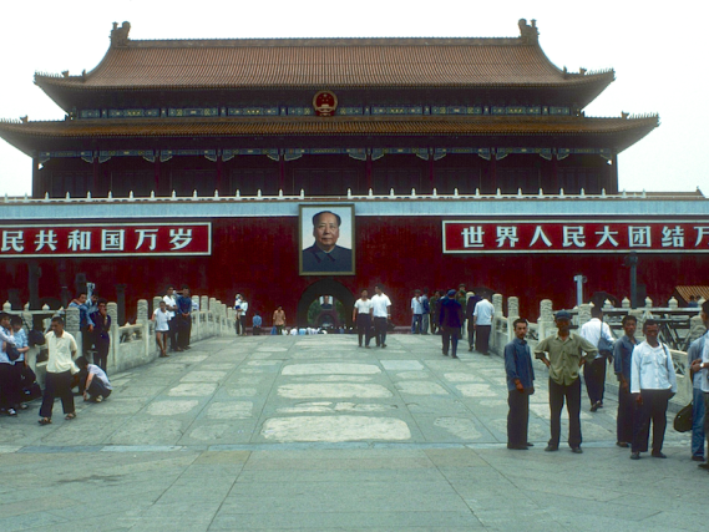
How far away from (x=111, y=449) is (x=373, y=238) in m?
19.9

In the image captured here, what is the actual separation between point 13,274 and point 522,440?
23953mm

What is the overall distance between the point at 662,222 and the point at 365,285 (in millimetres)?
10800

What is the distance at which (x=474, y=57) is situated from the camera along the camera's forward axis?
35.4 m

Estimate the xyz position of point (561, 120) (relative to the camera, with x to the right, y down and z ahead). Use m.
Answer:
(8.22, -5.80, 31.97)

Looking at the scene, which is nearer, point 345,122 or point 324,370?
point 324,370

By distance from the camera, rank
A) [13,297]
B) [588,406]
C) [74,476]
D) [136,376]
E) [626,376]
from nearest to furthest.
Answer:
[74,476], [626,376], [588,406], [136,376], [13,297]

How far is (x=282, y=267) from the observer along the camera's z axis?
28.3 metres

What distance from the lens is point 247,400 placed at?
11.7 metres

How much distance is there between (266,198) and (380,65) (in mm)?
10008

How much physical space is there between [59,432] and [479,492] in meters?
5.78

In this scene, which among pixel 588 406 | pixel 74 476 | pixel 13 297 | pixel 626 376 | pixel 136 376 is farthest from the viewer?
pixel 13 297

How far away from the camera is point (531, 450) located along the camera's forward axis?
8.86m

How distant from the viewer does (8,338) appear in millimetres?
10984

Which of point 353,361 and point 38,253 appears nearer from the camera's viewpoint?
point 353,361

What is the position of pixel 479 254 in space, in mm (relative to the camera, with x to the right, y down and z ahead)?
(4404, -396, 28369)

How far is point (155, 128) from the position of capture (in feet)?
99.9

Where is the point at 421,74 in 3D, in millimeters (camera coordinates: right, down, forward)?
(2826, -8064, 33664)

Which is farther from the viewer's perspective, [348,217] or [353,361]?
[348,217]

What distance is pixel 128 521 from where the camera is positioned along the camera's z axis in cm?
585

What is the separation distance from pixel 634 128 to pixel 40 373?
24635 mm

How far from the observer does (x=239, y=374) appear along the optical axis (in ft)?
46.1

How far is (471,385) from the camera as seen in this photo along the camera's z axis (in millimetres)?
12904
